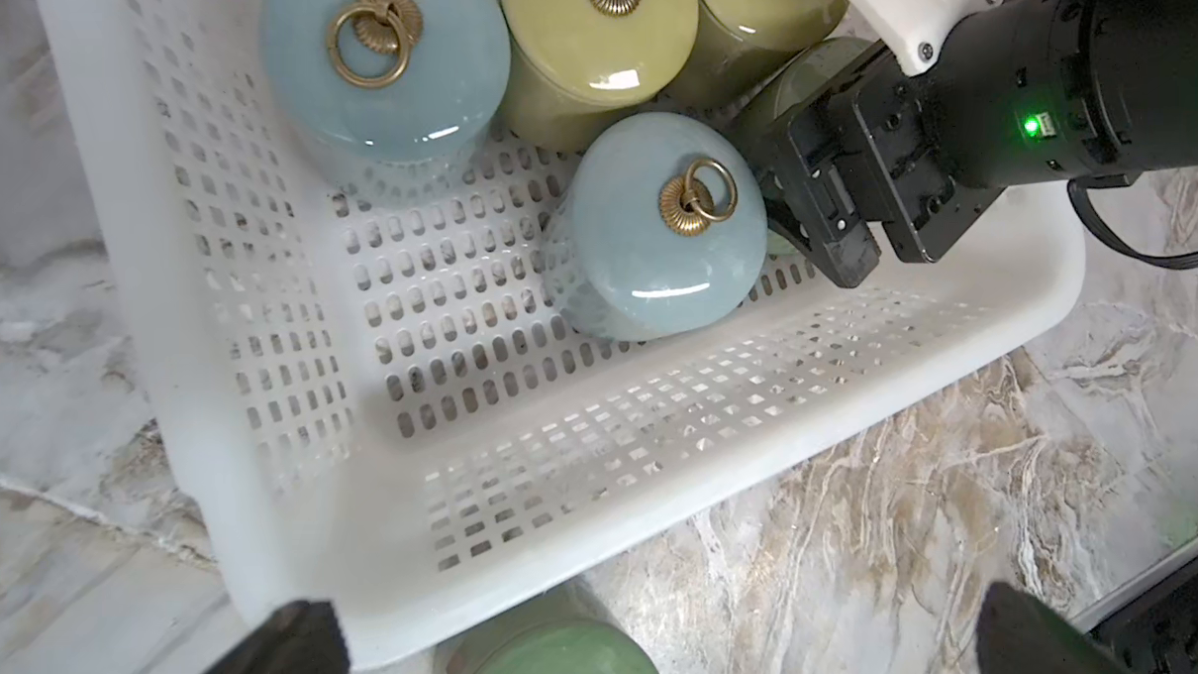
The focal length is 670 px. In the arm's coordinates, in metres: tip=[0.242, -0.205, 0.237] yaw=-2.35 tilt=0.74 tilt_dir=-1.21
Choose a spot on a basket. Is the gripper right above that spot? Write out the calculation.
Basket: pixel (425, 453)
Spot straight below the gripper: (499, 474)
Error right in the picture: about -0.028 m
Error up in the picture: about 0.005 m
Picture right, in the arm's axes = (cos(yaw), sin(yaw)) = (cos(-2.35), sin(-2.35)) = (-0.703, -0.711)
Picture up, in the arm's axes = (-sin(yaw), cos(yaw)) = (0.711, -0.703)
Move = error right * picture right + error up * picture up = -0.028 * (-0.703, -0.711) + 0.005 * (0.711, -0.703) = (0.023, 0.016) m
Goal = tip + move = (0.242, -0.205) + (0.023, 0.016) = (0.265, -0.189) m
Length of the move = sqrt(0.023^2 + 0.016^2) = 0.028 m
Lined up (within 0.02 m)? 0.028 >= 0.02, so no
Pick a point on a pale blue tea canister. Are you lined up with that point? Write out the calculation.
Pale blue tea canister: pixel (385, 27)
Spot straight below the gripper: (499, 474)
Error right in the picture: about -0.050 m
Error up in the picture: about 0.137 m
Picture right, in the arm's axes = (cos(yaw), sin(yaw)) = (cos(-2.35), sin(-2.35)) = (-0.703, -0.711)
Picture up, in the arm's axes = (-sin(yaw), cos(yaw)) = (0.711, -0.703)
Move = error right * picture right + error up * picture up = -0.050 * (-0.703, -0.711) + 0.137 * (0.711, -0.703) = (0.133, -0.061) m
Goal = tip + move = (0.242, -0.205) + (0.133, -0.061) = (0.375, -0.266) m
Length of the move = sqrt(0.133^2 + (-0.061)^2) = 0.146 m
Lined up (within 0.02 m)? 0.146 >= 0.02, so no
